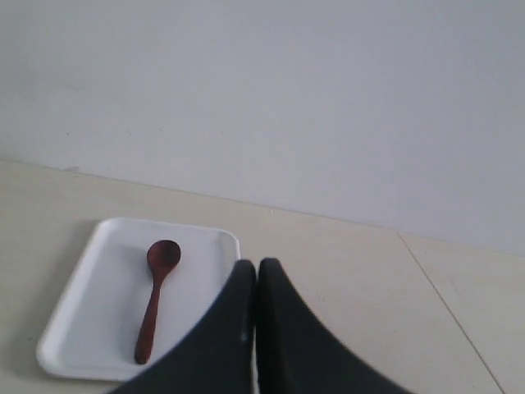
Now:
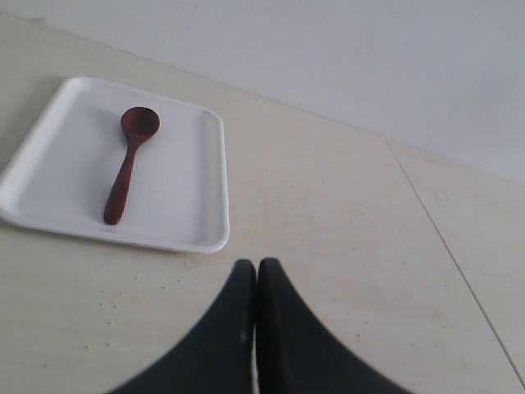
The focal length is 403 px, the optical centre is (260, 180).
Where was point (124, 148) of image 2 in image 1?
[150, 283]
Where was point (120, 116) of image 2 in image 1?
[146, 252]
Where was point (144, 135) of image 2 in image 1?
[168, 266]
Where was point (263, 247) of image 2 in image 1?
hidden
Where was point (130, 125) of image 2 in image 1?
[155, 259]
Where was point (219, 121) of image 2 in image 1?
[235, 241]
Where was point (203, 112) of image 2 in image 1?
[219, 233]
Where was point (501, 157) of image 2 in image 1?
[515, 237]
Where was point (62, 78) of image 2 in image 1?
[95, 221]
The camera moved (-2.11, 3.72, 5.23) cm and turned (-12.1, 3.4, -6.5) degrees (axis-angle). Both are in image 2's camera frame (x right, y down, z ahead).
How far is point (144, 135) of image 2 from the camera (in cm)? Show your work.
In image 1: (168, 266)
Lens distortion: small
With the camera's turn undone = (168, 266) rotated by (12.1, -3.4, 6.5) degrees = (140, 168)
Shift in y = 168 - 135 = 33 px
Pixels from centre = 168 - 180 = -12 px
Depth = (focal length * move down - pixels from centre * move ahead) / shift = (403 * 3.72 - (-12) * 5.23) / 33 = (1499.16 - (-62.76)) / 33 = 1561.92 / 33 = 47.3 cm
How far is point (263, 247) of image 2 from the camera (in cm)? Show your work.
In image 1: hidden, so can't triangulate
Estimated depth: about 40.9 cm
